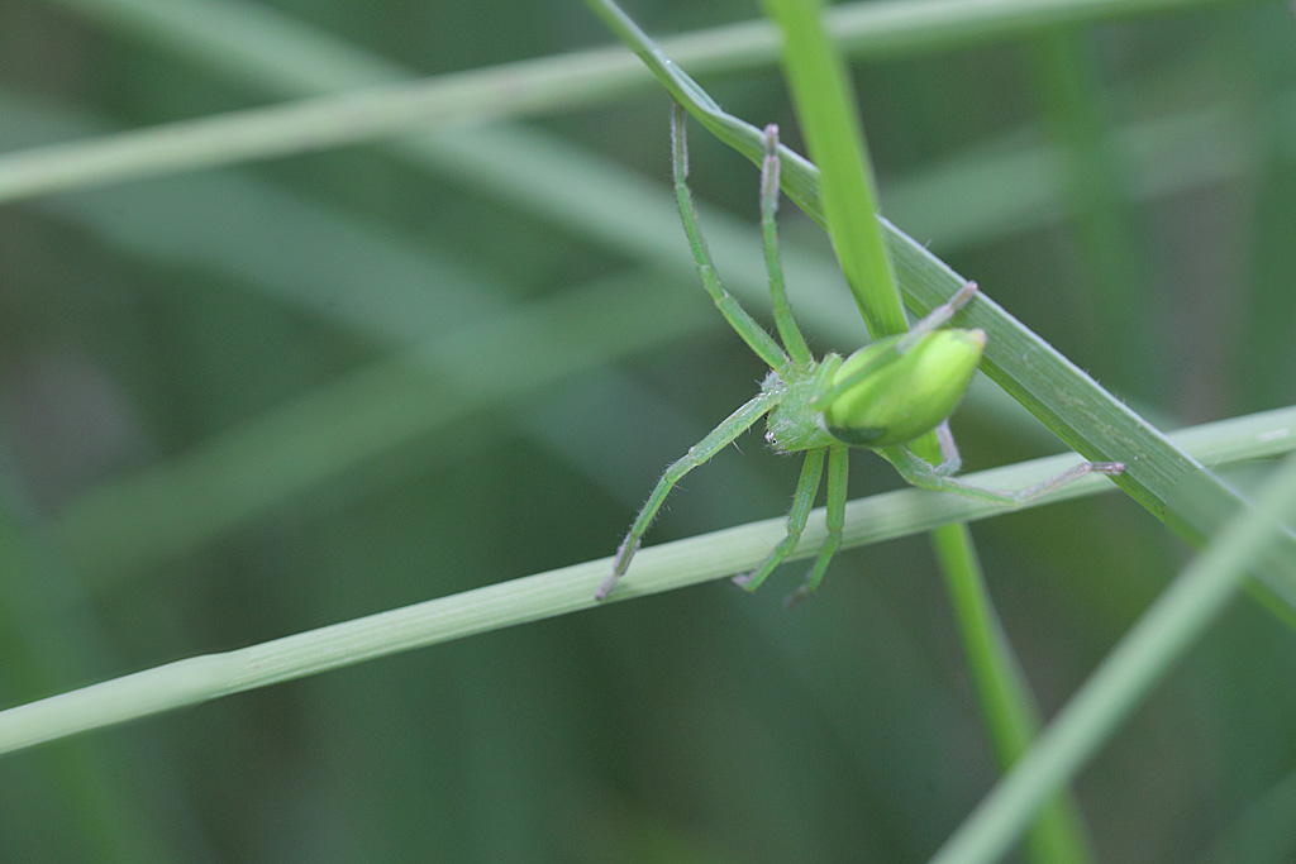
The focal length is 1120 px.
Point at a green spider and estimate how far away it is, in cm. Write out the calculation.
Location: (832, 396)
Opposite edges: (672, 163), (1023, 501)
Span in pixels = √((1023 - 672)² + (501 - 163)²) = 487 px
True span ≈ 2.8 cm
Distance = focal length × true span / span in pixels = 1120 × 2.8 / 487 = 6.4 cm
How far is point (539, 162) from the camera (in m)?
0.09
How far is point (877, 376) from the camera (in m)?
0.06
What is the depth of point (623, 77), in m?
0.07
